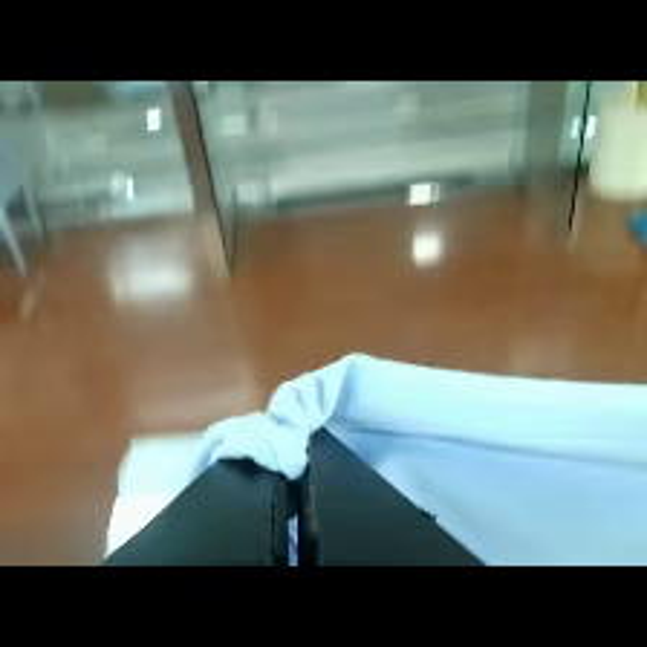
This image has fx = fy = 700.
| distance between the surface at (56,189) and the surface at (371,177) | 0.59 m |
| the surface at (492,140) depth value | 1.27 m |
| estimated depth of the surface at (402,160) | 1.29 m |
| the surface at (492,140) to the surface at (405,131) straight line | 0.16 m |
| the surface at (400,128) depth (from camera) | 1.25 m |
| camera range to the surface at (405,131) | 1.26 m |
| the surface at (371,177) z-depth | 1.31 m |
